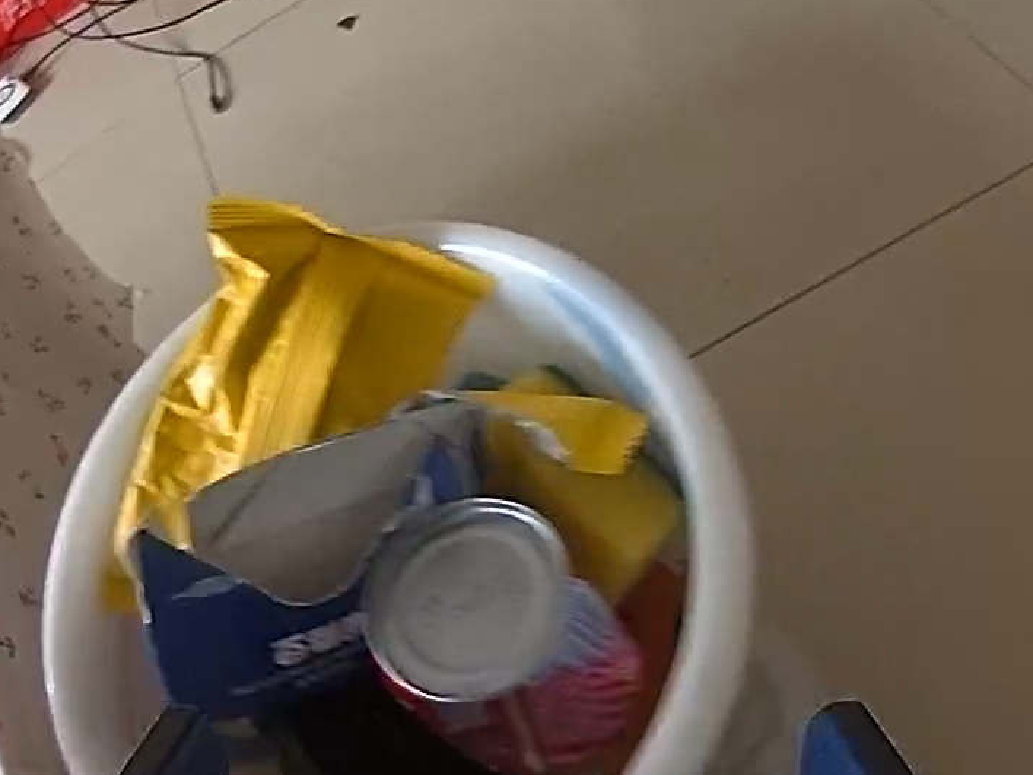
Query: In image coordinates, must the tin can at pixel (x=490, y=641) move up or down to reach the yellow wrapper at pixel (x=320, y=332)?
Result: Up.
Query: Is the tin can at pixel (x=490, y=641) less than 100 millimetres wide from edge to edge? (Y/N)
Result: Y.
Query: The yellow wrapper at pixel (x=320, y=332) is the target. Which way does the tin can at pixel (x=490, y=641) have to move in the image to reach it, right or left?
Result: Left.
